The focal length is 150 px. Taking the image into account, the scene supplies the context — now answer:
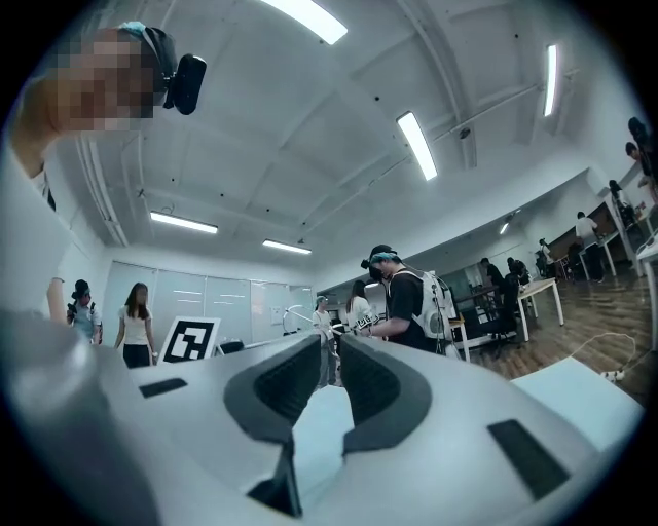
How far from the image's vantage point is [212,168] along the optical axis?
7.137 ft

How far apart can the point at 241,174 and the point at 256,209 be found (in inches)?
38.97

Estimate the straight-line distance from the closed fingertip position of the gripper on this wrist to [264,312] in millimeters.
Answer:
4329

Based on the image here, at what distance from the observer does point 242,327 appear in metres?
3.346

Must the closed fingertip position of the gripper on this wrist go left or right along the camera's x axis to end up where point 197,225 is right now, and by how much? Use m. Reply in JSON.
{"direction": "left", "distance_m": 2.507}

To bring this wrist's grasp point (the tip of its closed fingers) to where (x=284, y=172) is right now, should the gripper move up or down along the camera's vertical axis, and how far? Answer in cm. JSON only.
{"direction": "up", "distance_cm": 172.9}

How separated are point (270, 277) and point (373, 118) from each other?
4.403 meters

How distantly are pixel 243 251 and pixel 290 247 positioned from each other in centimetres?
170.9

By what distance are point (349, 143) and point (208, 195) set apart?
297.5cm

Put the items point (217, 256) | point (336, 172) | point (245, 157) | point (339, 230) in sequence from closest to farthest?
point (245, 157)
point (336, 172)
point (217, 256)
point (339, 230)

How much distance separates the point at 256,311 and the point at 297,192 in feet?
10.181

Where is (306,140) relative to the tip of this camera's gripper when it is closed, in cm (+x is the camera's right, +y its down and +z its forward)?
(-33.7, -201.7, 203.6)

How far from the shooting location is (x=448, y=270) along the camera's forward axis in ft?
15.360

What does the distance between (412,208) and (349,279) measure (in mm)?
2476

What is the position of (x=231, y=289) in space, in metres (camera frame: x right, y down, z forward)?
(-2.434, 0.716, 3.539)

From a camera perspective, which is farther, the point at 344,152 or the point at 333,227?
the point at 333,227

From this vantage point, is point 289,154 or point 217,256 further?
point 217,256

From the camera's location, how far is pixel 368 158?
256.4 cm

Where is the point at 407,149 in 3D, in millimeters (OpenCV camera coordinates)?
(1415, -1988, 2241)

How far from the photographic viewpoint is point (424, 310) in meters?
0.822

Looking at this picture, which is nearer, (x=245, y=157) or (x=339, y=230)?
(x=245, y=157)

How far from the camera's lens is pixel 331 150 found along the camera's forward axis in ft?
7.792

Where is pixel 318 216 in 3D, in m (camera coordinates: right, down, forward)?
(-0.260, -1.172, 3.973)

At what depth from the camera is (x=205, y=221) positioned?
10.754ft

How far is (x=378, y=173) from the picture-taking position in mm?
2814

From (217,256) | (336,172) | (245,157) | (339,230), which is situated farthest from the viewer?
(339,230)

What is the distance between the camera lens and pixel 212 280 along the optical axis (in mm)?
3286
